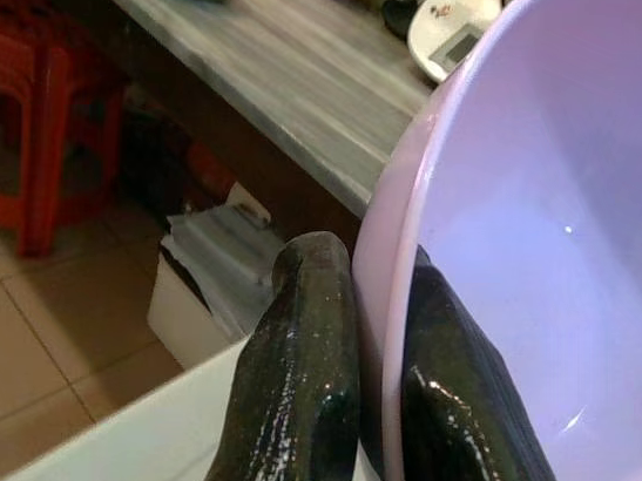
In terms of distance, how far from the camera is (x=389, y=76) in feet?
2.065

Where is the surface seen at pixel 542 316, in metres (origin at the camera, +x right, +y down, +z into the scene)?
(0.061, 0.021, 0.133)

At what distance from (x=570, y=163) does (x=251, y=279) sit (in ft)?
2.578

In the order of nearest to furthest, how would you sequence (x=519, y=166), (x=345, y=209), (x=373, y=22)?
(x=519, y=166) → (x=345, y=209) → (x=373, y=22)

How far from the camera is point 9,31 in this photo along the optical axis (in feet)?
2.637

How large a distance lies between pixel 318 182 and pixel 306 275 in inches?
11.48

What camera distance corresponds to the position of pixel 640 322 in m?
0.141

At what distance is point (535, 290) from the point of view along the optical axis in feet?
0.431

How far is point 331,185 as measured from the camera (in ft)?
1.159

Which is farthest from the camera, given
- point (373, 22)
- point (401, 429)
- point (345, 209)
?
point (373, 22)

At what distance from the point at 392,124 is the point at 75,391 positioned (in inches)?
29.66

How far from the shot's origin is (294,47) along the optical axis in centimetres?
53.2

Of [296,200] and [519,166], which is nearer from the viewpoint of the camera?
[519,166]

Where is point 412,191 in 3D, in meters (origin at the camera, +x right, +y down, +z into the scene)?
(0.013, -0.007, 0.066)

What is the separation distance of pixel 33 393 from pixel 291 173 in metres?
0.741

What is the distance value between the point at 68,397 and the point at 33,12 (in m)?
0.710

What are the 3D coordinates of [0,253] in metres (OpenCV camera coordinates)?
(-0.678, 0.028, 0.992)

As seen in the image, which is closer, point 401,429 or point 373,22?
point 401,429

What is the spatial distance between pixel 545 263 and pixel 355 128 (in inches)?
12.70

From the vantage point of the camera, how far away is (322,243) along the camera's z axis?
0.082 metres

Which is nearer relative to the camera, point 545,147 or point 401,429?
point 401,429

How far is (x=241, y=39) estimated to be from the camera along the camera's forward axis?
0.472 meters

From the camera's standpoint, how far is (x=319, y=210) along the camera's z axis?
37.4 centimetres
